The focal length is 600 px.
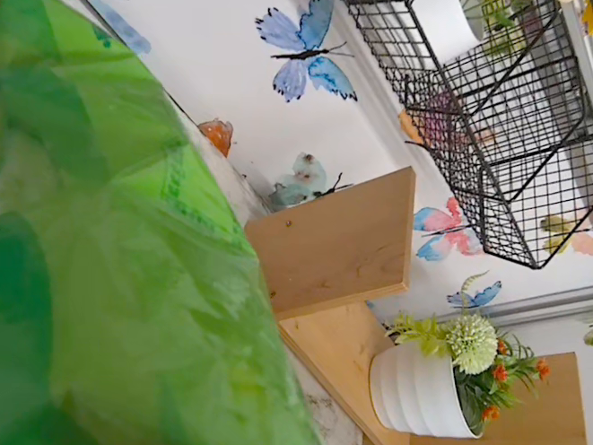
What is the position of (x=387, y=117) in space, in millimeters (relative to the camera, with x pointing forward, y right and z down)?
(717, 106, -113)

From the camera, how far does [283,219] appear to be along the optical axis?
0.70 m

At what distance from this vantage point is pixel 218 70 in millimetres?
673

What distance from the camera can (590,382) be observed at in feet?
2.96

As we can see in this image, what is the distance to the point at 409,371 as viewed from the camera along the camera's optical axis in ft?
2.39

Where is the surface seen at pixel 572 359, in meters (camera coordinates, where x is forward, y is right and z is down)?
(0.809, 0.365, 0.172)

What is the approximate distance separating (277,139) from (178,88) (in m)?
0.13

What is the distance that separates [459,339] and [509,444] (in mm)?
181

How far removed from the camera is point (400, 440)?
2.674 ft

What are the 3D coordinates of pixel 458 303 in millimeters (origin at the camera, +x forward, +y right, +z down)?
(1009, 268, 129)

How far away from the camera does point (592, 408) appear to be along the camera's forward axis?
2.889 ft

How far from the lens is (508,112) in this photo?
0.67 metres

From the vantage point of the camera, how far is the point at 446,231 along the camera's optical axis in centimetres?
87.0

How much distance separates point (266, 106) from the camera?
70.7 centimetres

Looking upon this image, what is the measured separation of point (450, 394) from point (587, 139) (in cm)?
30.0
